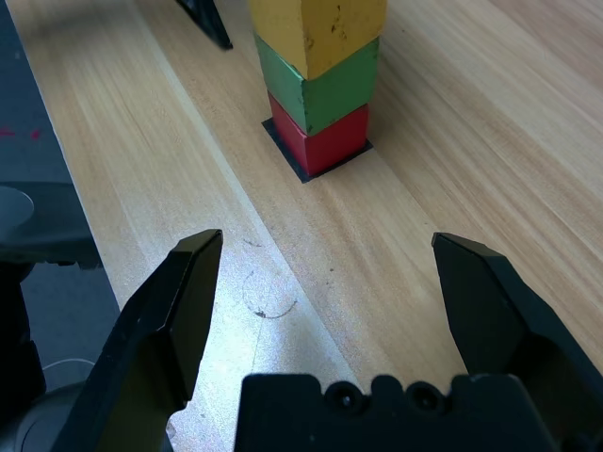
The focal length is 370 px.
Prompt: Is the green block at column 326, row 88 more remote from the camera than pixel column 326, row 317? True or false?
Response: False.

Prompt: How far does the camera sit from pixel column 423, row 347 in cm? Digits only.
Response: 18.0

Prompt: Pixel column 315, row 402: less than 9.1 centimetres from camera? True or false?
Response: True.

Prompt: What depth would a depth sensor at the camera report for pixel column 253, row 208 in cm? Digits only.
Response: 21.9

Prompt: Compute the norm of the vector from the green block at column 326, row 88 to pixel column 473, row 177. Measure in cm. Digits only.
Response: 10.6

